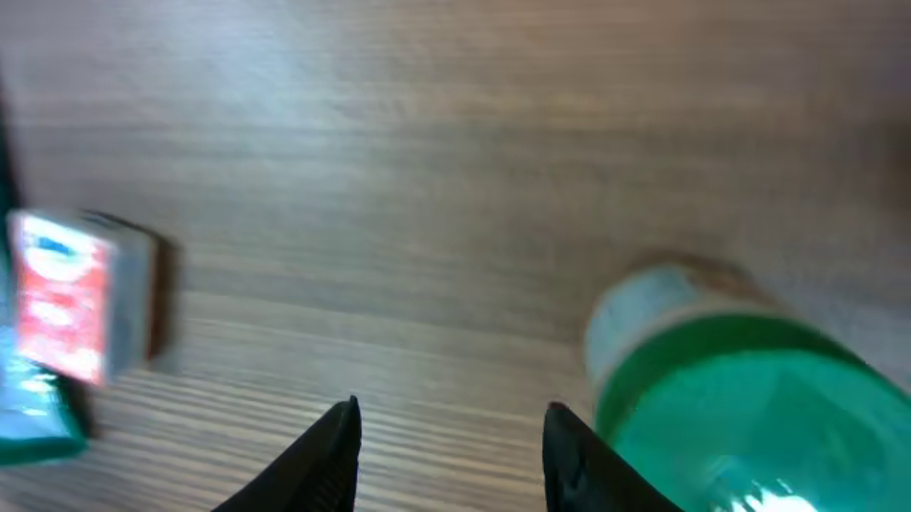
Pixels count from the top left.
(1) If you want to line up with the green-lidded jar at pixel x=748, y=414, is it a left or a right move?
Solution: right
